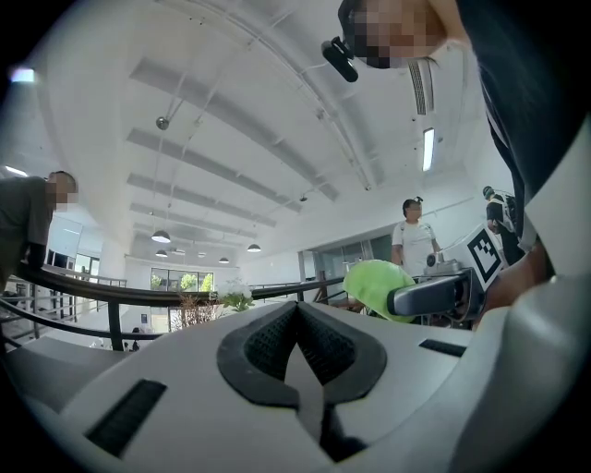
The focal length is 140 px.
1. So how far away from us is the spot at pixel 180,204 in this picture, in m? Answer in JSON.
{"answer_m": 3.878}
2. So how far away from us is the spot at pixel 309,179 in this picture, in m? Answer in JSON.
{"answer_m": 3.498}
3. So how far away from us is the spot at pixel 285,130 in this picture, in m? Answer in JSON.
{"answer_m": 2.280}
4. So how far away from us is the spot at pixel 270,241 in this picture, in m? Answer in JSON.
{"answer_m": 6.303}
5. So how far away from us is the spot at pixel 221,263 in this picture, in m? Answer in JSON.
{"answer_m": 6.229}
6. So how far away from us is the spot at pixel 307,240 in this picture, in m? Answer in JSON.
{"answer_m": 5.229}
